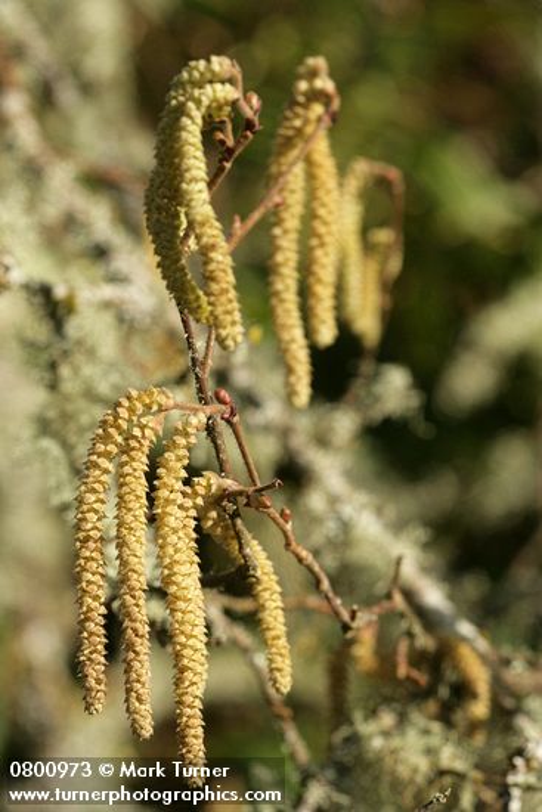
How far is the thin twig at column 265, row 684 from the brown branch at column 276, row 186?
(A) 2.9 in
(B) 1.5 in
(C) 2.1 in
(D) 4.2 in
D
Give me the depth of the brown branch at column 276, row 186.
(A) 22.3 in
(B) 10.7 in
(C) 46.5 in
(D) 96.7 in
B
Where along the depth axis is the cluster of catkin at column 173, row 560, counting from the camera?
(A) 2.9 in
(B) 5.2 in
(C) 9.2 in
C
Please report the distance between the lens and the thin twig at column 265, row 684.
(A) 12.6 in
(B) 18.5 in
A
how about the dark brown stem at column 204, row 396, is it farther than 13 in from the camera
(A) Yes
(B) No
B
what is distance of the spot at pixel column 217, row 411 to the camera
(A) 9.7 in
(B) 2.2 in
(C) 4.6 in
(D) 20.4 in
A
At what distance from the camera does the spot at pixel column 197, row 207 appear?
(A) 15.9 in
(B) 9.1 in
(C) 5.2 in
B
